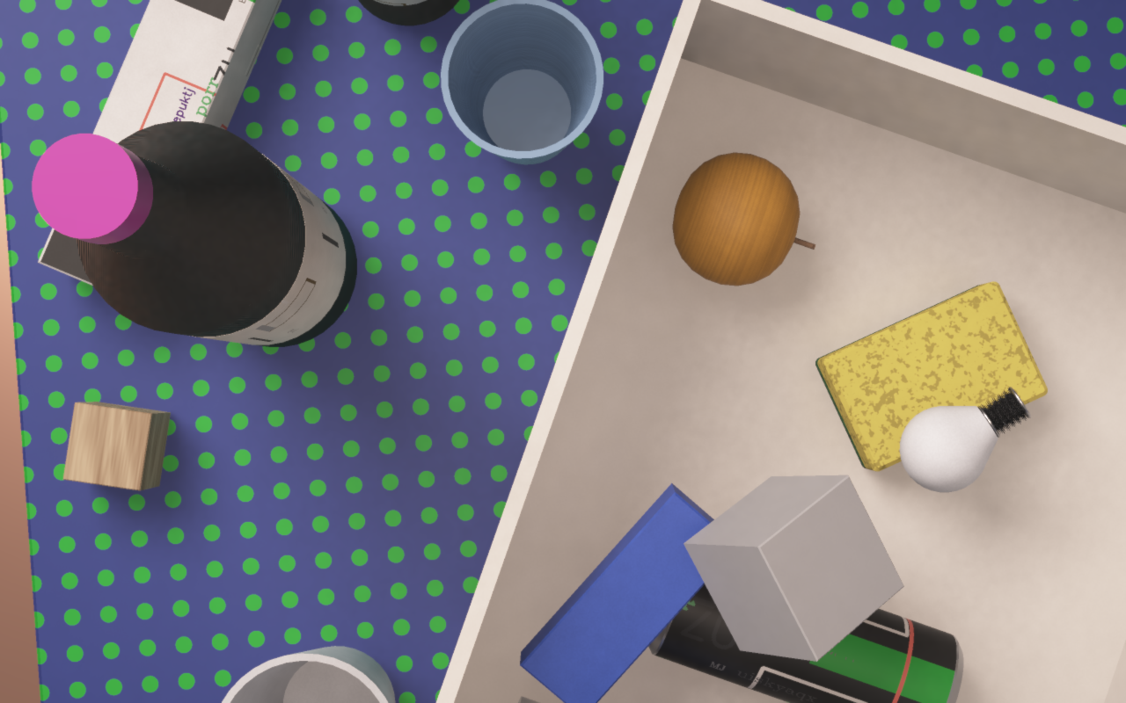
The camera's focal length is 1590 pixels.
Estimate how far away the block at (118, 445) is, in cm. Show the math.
Actual size ~ 4.3 cm
Opposite edges: (69, 439), (163, 452)
Size in the image = sqrt((163 - 69)**2 + (452 - 439)**2) = 95 px
Depth = focal length * actual size / size in the image = 1590 * 4.3 / 95 = 72.0 cm
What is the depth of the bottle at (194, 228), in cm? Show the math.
Actual size ~ 7.5 cm
Opposite edges: (178, 334), (210, 124)
Size in the image = sqrt((210 - 178)**2 + (334 - 124)**2) = 212 px
Depth = focal length * actual size / size in the image = 1590 * 7.5 / 212 = 56.2 cm
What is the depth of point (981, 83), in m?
0.632
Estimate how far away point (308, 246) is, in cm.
60.7
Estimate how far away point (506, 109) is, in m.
0.749
